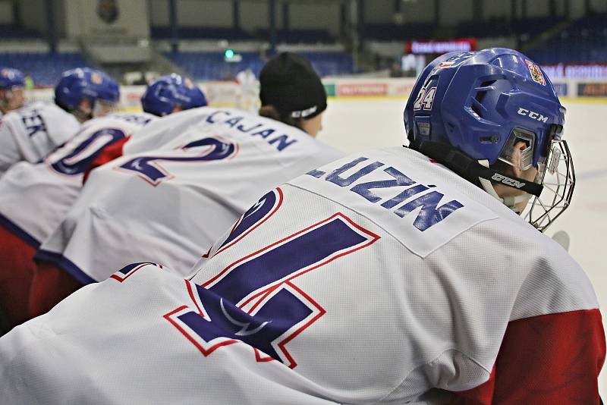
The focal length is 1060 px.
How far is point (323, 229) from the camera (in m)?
1.679
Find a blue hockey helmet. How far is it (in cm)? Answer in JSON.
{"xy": [491, 120], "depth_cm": 186.2}
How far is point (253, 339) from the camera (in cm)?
158.6
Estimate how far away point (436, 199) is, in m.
1.657
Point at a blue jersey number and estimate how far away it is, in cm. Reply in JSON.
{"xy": [266, 289], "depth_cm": 163.8}
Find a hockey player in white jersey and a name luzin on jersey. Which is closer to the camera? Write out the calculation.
Hockey player in white jersey: pixel (189, 180), depth ≈ 256.0 cm
Name luzin on jersey: pixel (402, 196), depth ≈ 167.4 cm
Compare the depths: 167.4 < 256.0
Closer: name luzin on jersey
